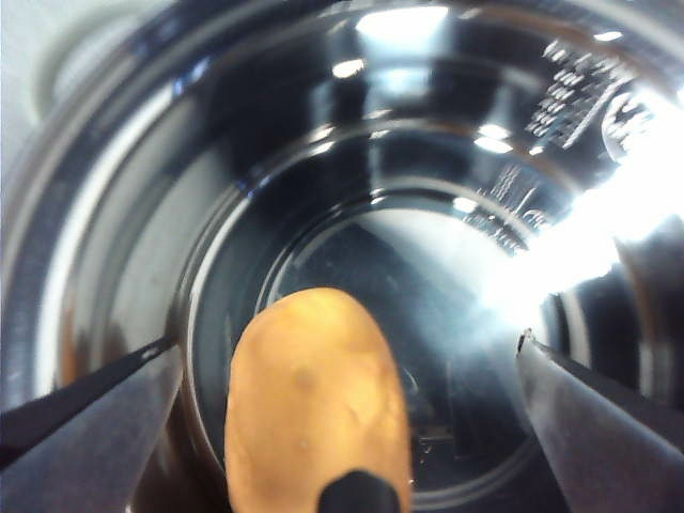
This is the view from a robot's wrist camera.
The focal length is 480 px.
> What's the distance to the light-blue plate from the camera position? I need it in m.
Light-blue plate not found
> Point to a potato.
<315, 401>
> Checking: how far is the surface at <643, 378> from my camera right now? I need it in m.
Roughly 0.188m
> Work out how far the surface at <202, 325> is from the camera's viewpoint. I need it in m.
Roughly 0.207m
